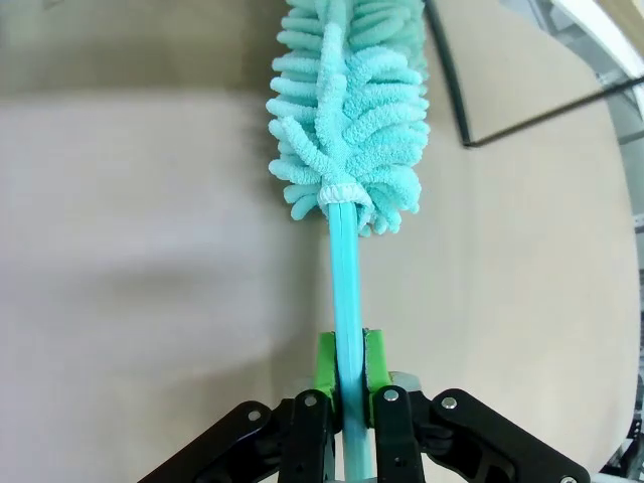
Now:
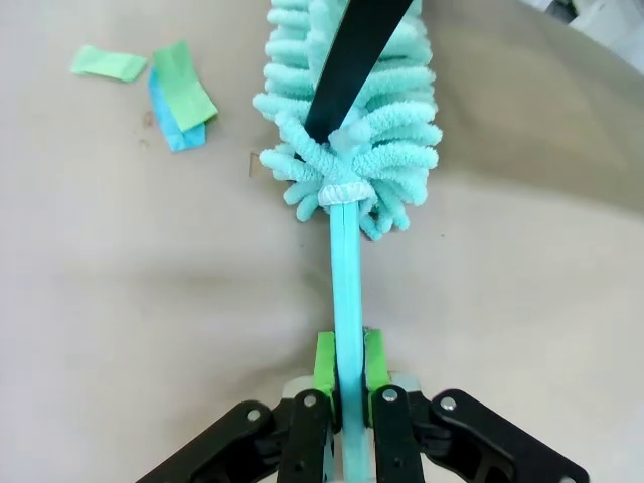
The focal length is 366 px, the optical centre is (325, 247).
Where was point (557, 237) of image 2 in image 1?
[79, 133]
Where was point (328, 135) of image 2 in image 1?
moved
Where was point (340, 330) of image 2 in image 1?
moved
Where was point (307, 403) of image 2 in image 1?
on the gripper
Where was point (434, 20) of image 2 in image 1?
out of view
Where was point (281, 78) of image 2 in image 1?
moved
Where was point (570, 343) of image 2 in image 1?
[94, 275]
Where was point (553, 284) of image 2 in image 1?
[61, 192]
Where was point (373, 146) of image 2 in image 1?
moved
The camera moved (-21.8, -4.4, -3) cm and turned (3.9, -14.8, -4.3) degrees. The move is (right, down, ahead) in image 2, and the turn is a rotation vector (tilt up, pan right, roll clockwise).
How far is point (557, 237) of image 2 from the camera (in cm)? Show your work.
Same point in image 1: (79, 133)
Lens distortion: too large to triangulate
Depth ~ 19.8 cm
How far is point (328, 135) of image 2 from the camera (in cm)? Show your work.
Same point in image 1: it moved, so can't triangulate
Depth ~ 12.3 cm
